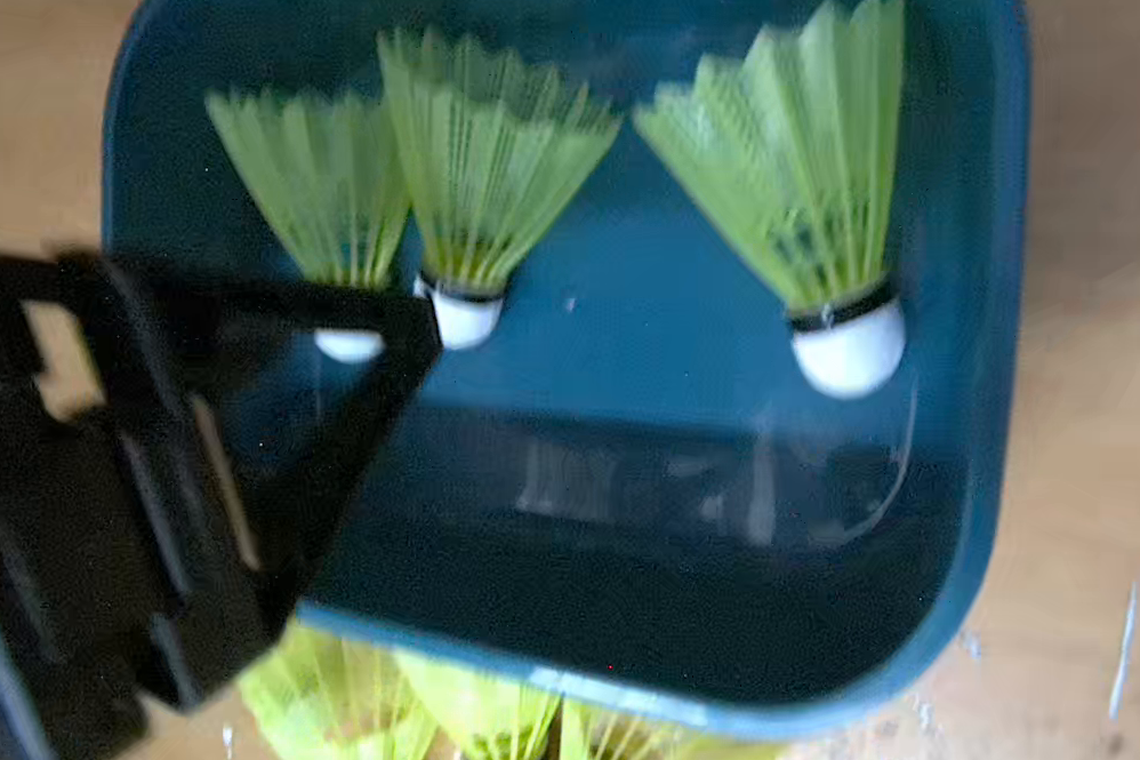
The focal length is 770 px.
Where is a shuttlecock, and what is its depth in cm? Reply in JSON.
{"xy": [506, 134], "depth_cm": 19.7}
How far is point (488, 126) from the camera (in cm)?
19.6
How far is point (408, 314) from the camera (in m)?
0.165
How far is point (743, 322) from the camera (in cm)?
20.8
